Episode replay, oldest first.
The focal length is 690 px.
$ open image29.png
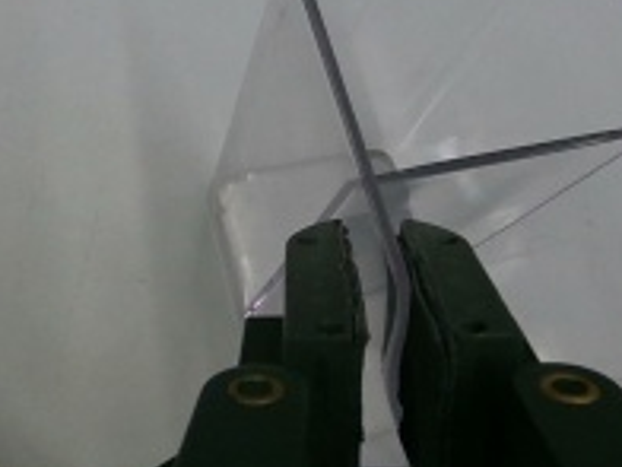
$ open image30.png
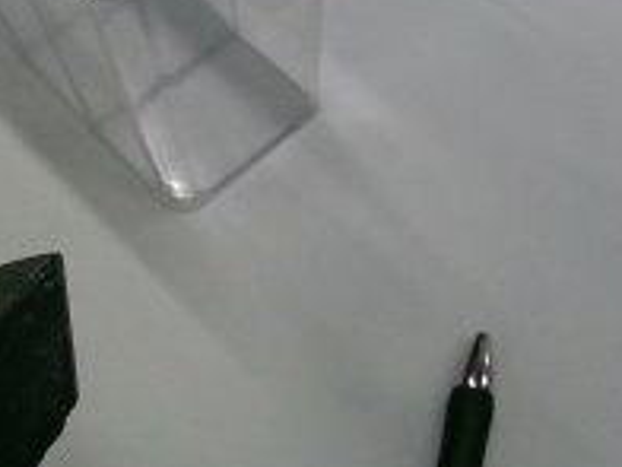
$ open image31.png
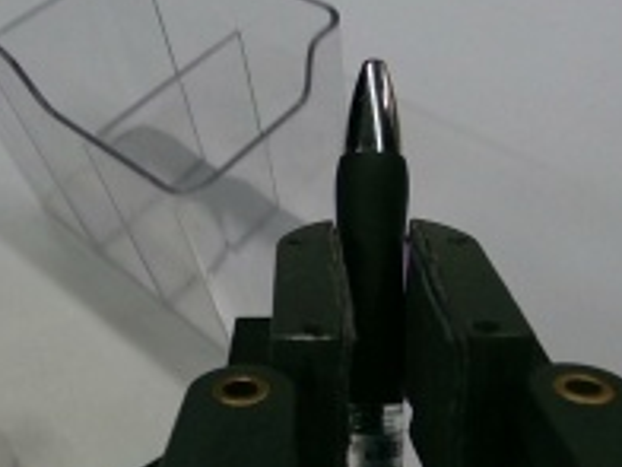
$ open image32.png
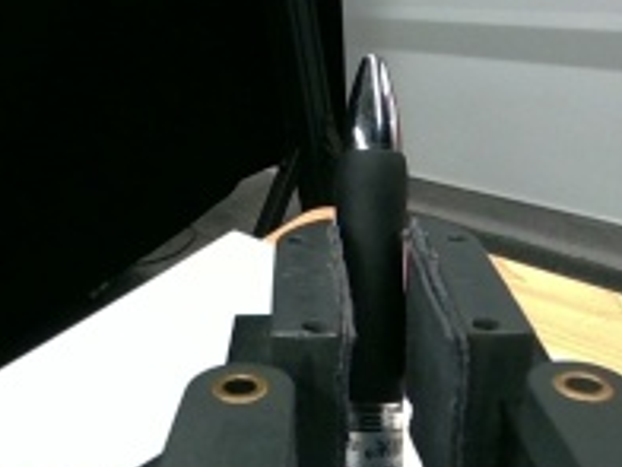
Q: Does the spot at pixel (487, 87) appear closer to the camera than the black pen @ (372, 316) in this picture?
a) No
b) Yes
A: a) No
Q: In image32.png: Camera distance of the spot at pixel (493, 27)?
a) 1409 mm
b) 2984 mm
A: a) 1409 mm
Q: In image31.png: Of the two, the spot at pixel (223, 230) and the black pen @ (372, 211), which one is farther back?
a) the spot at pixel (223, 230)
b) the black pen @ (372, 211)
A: a) the spot at pixel (223, 230)
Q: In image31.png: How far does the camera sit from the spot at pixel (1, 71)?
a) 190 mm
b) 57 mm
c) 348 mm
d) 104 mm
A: a) 190 mm
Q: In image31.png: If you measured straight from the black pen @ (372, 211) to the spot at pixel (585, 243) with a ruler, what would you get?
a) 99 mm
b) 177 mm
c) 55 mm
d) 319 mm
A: b) 177 mm
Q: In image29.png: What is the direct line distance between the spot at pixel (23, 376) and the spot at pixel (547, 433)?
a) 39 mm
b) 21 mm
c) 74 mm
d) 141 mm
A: d) 141 mm
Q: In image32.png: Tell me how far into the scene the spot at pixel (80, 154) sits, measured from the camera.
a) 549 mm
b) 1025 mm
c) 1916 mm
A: b) 1025 mm
